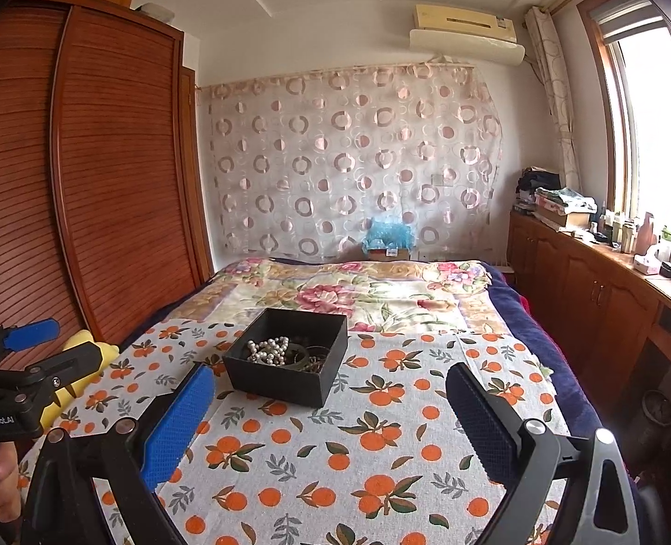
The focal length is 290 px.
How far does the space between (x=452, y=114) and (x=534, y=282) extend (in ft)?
4.277

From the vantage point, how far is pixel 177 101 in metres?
1.066

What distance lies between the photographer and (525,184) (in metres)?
1.698

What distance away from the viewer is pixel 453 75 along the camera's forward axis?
160.6cm

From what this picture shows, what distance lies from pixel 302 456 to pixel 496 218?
2.192 m

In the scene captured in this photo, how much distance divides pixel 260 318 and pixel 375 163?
1831mm

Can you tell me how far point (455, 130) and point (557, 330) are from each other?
1.500 m

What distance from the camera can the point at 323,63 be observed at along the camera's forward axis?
69.02 inches

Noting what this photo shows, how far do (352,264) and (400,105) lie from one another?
4.098 ft

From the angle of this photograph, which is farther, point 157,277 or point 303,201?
point 303,201

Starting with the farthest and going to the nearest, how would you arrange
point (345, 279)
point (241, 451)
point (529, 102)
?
point (529, 102), point (345, 279), point (241, 451)

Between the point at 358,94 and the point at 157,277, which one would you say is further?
the point at 358,94

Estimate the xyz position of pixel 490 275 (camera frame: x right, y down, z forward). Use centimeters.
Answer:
(77.4, 0.9, 128.5)

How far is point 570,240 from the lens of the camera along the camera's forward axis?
45.62 inches

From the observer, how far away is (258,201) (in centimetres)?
217.4

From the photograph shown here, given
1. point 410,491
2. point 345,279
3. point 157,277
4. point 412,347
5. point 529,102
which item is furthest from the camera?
point 529,102

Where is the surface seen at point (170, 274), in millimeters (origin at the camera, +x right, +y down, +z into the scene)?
(-770, 1, 1185)

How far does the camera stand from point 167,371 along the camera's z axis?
36.6 centimetres

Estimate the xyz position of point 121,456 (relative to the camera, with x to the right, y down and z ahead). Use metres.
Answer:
(-0.055, 0.047, 0.046)

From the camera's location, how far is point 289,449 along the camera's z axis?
0.253 meters

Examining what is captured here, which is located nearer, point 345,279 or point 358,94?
point 345,279

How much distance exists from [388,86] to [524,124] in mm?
1085

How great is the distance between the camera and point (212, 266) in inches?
95.18
